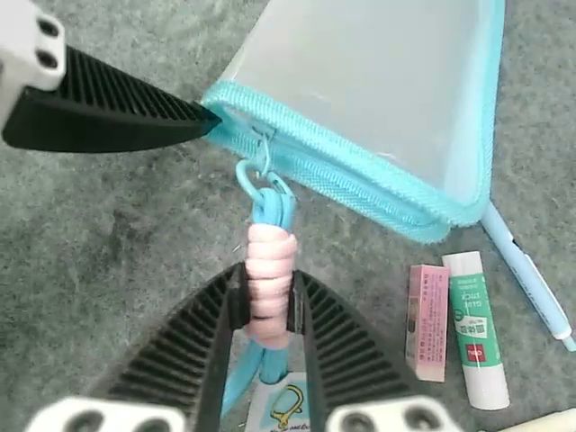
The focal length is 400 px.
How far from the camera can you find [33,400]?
0.189 metres

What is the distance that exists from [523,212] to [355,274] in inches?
4.50

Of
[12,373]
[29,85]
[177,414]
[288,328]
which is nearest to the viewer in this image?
[177,414]

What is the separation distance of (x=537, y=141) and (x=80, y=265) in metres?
0.278

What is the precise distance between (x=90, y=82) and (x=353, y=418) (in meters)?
0.109

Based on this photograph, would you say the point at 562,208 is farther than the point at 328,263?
Yes

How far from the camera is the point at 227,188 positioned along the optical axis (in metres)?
0.221

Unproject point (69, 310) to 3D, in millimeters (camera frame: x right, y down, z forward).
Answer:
(-111, 46, 198)

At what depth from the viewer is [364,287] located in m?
0.224

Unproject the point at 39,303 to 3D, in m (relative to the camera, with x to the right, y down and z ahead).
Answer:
(-0.125, 0.042, 0.197)

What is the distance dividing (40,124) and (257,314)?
0.263 feet

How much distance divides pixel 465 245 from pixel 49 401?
231 millimetres

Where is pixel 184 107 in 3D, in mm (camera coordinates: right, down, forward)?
(-40, -39, 146)

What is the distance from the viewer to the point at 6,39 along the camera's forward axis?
93mm

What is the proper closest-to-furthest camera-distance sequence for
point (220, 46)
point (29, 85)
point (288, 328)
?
1. point (29, 85)
2. point (288, 328)
3. point (220, 46)

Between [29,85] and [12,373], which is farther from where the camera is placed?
[12,373]

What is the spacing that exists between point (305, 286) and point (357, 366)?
0.039 meters

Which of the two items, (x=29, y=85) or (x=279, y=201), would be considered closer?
(x=29, y=85)

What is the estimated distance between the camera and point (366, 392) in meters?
0.083

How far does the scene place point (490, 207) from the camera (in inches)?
9.35

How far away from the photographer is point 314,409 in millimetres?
84

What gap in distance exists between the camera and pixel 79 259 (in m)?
0.203

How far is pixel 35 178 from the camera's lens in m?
0.207
